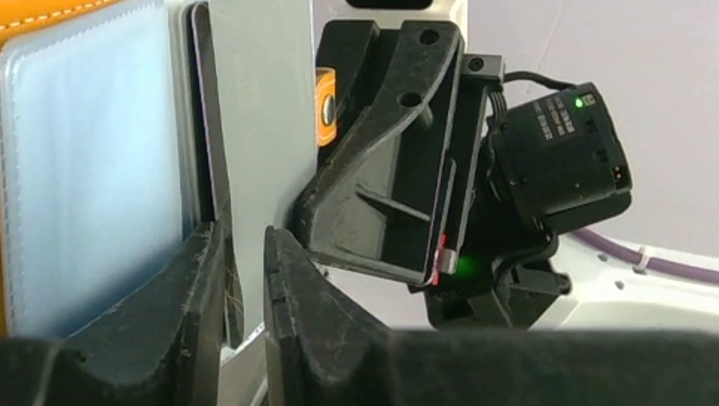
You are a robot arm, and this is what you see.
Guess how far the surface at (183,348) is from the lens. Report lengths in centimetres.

That's 7.7 cm.

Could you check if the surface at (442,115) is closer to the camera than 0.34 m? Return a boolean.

true

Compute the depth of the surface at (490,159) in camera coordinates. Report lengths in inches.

It's 12.8 in away.

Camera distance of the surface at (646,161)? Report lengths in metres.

Depth: 0.768 m.

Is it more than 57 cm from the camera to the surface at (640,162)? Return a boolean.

true

